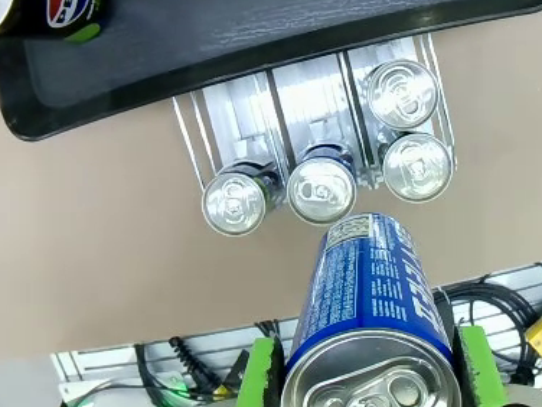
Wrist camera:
Q1. How far back from the lens is the spot at pixel (264, 185) in millimetres?
A1. 430

Q2. How far does the spot at pixel (254, 260) lie from the point of view of this shot in millimetres?
A2. 562

Q3. distance from camera to the spot at pixel (72, 55) in millimetres?
A3. 529

Q4. What's the camera's distance to the spot at pixel (264, 238) in millimetres?
A4. 554

Q5. I need to know: is the spot at pixel (124, 77) nearer the camera than the spot at pixel (387, 391) is? Write 1 for yes and 0 for no.
A5. 0

Q6. i need the depth for the spot at pixel (130, 150)
Give it in millimetres.
A6. 557

